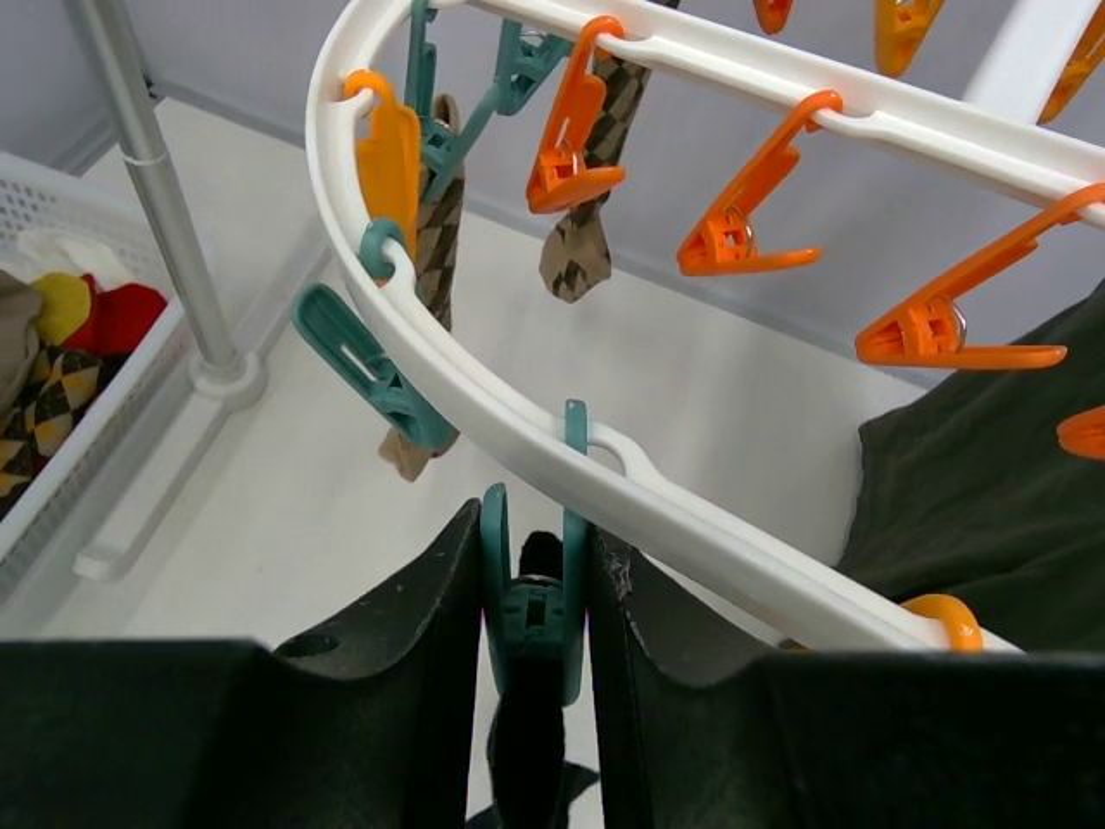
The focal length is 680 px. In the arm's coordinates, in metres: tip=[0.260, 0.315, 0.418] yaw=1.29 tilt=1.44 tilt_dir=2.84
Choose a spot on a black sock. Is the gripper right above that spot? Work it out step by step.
Black sock: pixel (527, 760)
Spot straight below the gripper: (535, 512)
Error right in the image ≈ 0.000 m
Error up in the image ≈ -0.049 m
Image right, in the arm's axes = (cos(yaw), sin(yaw)) = (cos(1.29), sin(1.29)) = (0.277, 0.961)
Image up, in the arm's axes = (-sin(yaw), cos(yaw)) = (-0.961, 0.277)
Move = error right * image right + error up * image up = 0.000 * (0.277, 0.961) + (-0.049) * (-0.961, 0.277) = (0.047, -0.014) m
New position = tip + move = (0.260, 0.315) + (0.047, -0.014) = (0.307, 0.301) m
Distance to move = sqrt(0.047^2 + (-0.014)^2) = 0.049 m
Lined up (within 0.02 m)? 0.049 >= 0.02, so no
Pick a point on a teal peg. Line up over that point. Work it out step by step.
Teal peg: pixel (534, 608)
Spot straight below the gripper: (535, 512)
Error right in the image ≈ -0.002 m
Error up in the image ≈ -0.026 m
Image right, in the arm's axes = (cos(yaw), sin(yaw)) = (cos(1.29), sin(1.29)) = (0.277, 0.961)
Image up, in the arm's axes = (-sin(yaw), cos(yaw)) = (-0.961, 0.277)
Move = error right * image right + error up * image up = -0.002 * (0.277, 0.961) + (-0.026) * (-0.961, 0.277) = (0.024, -0.009) m
New position = tip + move = (0.260, 0.315) + (0.024, -0.009) = (0.284, 0.306) m
Distance to move = sqrt(0.024^2 + (-0.009)^2) = 0.026 m
Already lined up (within 0.02 m)? 0.026 >= 0.02, so no
